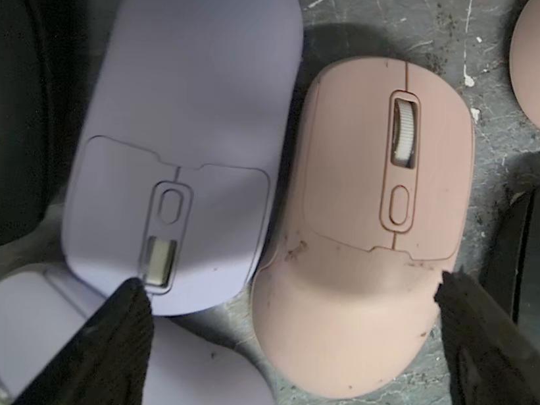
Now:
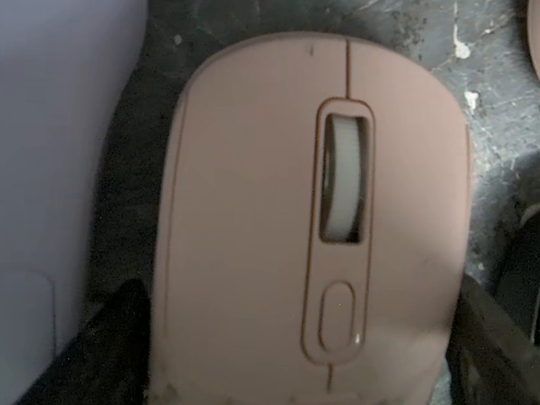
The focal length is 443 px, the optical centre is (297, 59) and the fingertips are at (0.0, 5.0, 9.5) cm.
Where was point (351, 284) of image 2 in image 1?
[407, 189]
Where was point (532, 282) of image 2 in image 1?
[516, 235]
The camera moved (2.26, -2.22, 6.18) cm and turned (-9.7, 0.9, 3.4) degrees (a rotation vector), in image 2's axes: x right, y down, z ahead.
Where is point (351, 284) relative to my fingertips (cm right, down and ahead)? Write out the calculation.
In image 1: (407, 189)
Lens distortion: small
Corrected for the turn = (407, 189) rotated by (9.7, -0.9, -3.4) degrees = (401, 104)
Parallax in y = 104 - 284 = -180 px
Pixels from centre = 104 - 59 = 45 px
Depth = (focal length · move down - pixels from centre · move ahead) / parallax = (443 · (-2.22) - 45 · 6.18) / (-180) = (-983.46 - 278.1) / (-180) = -1261.56 / (-180) = 7.0 cm
Right of the camera ≈ 0.9 cm
Down from the camera ≈ 3.3 cm
Offset = (right, down, depth) - fingertips = (0.9, 3.3, 7.0) - (0.0, 5.0, 9.5) = (0.9, -1.7, -2.5) cm
Between the fingers? no
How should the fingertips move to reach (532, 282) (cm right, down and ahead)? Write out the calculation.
In image 1: (516, 235)
Lens distortion: small
Corrected for the turn = (516, 235) rotated by (9.7, -0.9, -3.4) degrees = (505, 140)
Parallax in y = 140 - 282 = -142 px
Pixels from centre = 140 - 59 = 81 px
Depth = (focal length · move down - pixels from centre · move ahead) / parallax = (443 · (-2.22) - 81 · 6.18) / (-142) = (-983.46 - 500.58) / (-142) = -1484.04 / (-142) = 10.5 cm
Right of the camera ≈ 5.6 cm
Down from the camera ≈ 4.9 cm
Offset = (right, down, depth) - fingertips = (5.6, 4.9, 10.5) - (0.0, 5.0, 9.5) = (5.6, -0.1, 1.0) cm
Between the fingers? no
